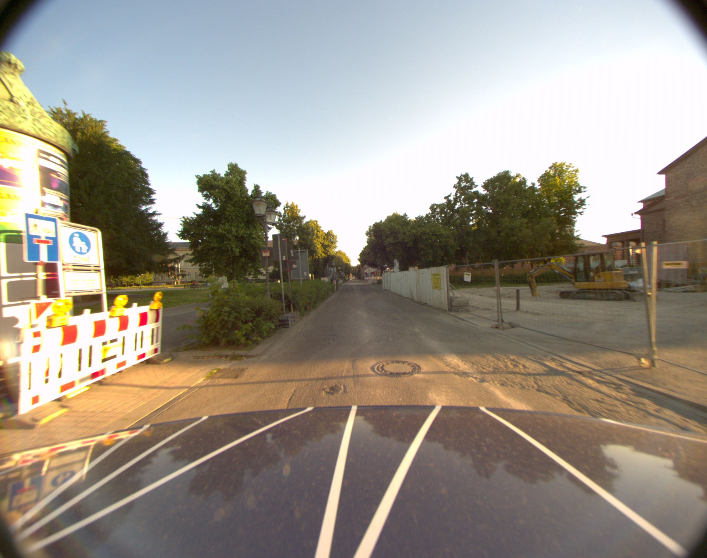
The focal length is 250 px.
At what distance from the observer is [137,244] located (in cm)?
1899

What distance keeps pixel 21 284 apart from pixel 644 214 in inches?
2831

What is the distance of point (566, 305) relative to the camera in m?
11.7

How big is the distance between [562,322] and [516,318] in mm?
1249

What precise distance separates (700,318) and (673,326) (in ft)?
8.72

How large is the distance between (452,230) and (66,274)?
3235 centimetres

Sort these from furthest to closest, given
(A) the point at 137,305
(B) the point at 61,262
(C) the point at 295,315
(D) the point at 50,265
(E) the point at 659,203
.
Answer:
1. (E) the point at 659,203
2. (A) the point at 137,305
3. (C) the point at 295,315
4. (B) the point at 61,262
5. (D) the point at 50,265

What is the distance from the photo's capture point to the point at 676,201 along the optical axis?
35.7 metres

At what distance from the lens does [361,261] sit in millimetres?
61594

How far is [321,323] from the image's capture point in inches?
387

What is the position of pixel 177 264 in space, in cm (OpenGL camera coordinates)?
(-1636, 158, -2290)

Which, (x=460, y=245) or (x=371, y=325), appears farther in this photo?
(x=460, y=245)

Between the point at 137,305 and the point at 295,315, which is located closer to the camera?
the point at 295,315

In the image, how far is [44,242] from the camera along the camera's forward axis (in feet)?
11.2

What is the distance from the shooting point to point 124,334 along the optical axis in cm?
409

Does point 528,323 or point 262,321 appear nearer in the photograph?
point 262,321

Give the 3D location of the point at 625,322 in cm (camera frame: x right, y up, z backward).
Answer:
(820, -124, -754)

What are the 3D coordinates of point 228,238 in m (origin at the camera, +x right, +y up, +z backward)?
(-10.85, 3.75, -21.37)

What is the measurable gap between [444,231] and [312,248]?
83.7 ft

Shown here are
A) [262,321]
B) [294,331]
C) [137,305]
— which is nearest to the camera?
[262,321]

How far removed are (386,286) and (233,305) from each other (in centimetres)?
2547

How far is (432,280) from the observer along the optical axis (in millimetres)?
12668

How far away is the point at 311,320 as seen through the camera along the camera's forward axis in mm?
10555
